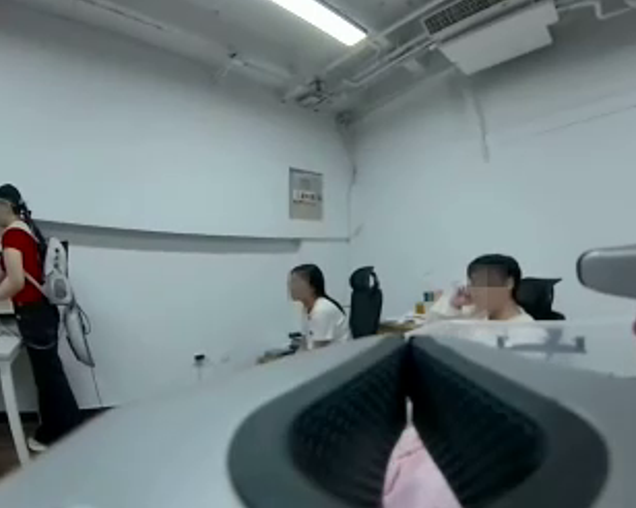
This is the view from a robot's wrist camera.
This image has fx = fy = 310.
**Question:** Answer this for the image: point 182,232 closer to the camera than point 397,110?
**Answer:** Yes.

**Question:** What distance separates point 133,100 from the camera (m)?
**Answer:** I'd estimate 2.36 meters.

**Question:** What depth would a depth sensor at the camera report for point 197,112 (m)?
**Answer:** I'd estimate 2.70 meters.

